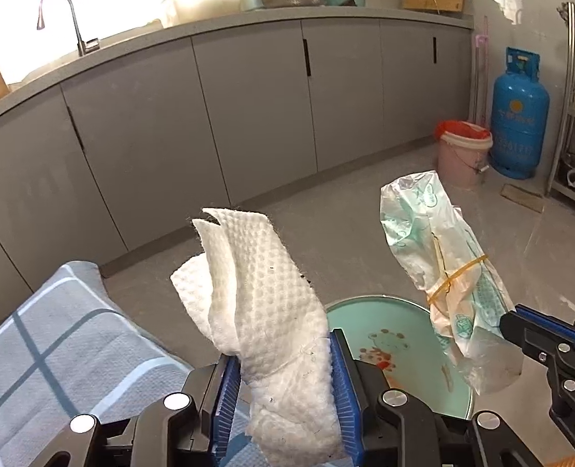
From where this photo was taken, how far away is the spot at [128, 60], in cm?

77.4 cm, roughly.

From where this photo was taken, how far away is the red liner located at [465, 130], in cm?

124.2 cm, roughly.

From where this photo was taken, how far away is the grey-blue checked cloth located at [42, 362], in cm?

23.1 cm, roughly.

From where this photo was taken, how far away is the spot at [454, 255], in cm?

16.9 cm, roughly.

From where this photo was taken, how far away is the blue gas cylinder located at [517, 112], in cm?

114.2 cm, roughly.

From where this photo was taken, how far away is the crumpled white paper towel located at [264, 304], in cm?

10.6 cm, roughly.

